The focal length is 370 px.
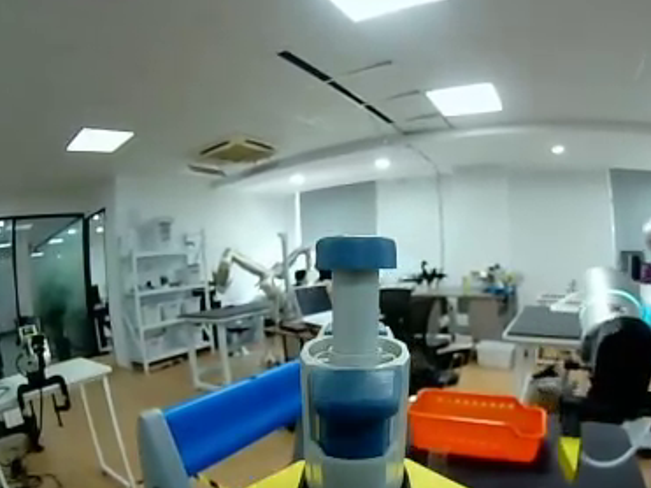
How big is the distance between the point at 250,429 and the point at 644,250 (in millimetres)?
5746

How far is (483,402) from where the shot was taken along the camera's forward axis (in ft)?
2.387

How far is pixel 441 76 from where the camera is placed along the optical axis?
270.8 centimetres

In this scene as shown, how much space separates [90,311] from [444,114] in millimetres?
5647

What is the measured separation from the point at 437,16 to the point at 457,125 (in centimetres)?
206.3

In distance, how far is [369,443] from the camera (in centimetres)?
6.9

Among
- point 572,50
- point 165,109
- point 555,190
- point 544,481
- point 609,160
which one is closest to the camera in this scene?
point 544,481

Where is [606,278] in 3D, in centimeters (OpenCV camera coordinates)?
(39.7, 2.7, 42.2)

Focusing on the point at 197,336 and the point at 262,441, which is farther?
the point at 197,336

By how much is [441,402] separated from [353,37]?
88.81 inches

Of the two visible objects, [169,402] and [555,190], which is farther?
[555,190]

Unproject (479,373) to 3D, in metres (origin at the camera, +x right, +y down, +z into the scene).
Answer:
(1.581, 1.272, 3.403)

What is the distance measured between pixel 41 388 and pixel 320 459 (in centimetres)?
175.0

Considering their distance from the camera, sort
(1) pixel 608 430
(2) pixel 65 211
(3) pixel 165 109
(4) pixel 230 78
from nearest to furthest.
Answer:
1. (1) pixel 608 430
2. (4) pixel 230 78
3. (3) pixel 165 109
4. (2) pixel 65 211

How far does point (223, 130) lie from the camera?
373.2cm

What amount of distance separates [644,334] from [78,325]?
6413 millimetres

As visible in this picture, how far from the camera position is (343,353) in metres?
0.078

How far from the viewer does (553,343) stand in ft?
5.254

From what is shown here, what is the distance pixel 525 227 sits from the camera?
4.779 meters

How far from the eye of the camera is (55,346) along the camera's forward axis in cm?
454.0

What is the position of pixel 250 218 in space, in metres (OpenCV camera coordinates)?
(-1.277, -0.459, 6.288)

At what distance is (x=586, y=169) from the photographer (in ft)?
14.184

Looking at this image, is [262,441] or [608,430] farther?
[262,441]
